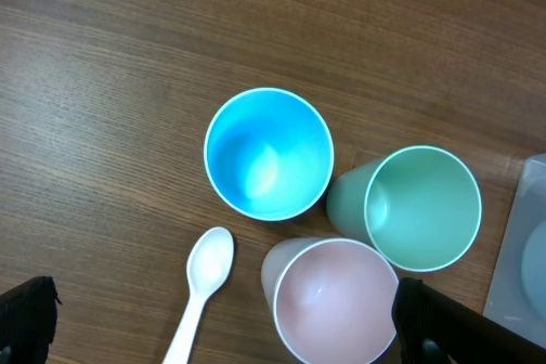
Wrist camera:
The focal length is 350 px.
* **the pink cup seen at column 328, row 276 left-right offset relative to the gripper (centimeters; count right as positive):** 7.4
* **range to the green cup seen at column 405, row 200 from gripper tips (centimeters):** 22.9
* **L/R of the blue bowl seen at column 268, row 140 w.r.t. gripper:** right
* **sideways move to the spoon (centimeters; count right as positive):** -1.2
* **the pink cup seen at column 328, row 276 forward separation from the gripper tips along the approach axis (centimeters):** 12.4
